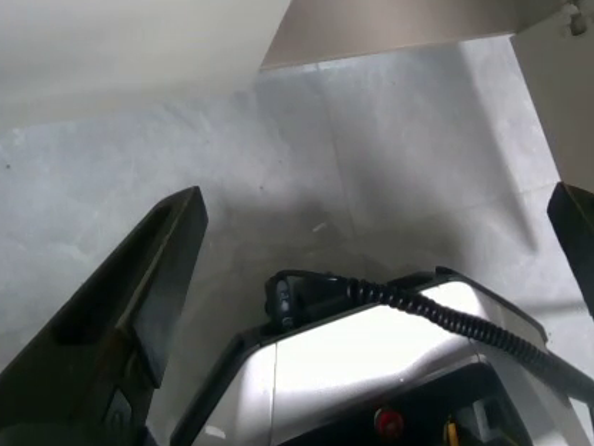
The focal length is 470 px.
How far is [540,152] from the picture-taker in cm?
75.4

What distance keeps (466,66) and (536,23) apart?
143 millimetres

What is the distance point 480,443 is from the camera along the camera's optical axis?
523 mm

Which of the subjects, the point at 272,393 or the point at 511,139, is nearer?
the point at 272,393

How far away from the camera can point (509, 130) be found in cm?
73.5

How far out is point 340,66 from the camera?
65.9 centimetres

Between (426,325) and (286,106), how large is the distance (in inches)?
13.82

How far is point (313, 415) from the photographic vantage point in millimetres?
466

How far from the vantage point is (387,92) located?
26.77 inches

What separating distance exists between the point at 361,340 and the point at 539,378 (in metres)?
0.24

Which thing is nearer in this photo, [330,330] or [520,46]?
[330,330]

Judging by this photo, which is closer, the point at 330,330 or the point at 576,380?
the point at 330,330

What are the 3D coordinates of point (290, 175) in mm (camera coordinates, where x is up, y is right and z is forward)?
(68, -7, 656)

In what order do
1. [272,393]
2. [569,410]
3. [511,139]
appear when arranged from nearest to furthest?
[272,393]
[569,410]
[511,139]

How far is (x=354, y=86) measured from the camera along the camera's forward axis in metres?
0.67

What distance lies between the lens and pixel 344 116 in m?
0.67

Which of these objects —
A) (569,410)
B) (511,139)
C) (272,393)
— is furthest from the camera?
(511,139)

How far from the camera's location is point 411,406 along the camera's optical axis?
487mm

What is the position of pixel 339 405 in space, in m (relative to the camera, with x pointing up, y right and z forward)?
(-0.184, 0.044, 0.470)

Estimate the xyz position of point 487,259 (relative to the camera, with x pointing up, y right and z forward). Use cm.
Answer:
(-6.0, 31.9, 74.9)

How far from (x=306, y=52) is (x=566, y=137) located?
362mm

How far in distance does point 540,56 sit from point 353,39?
0.25 metres

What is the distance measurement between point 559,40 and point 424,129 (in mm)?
219
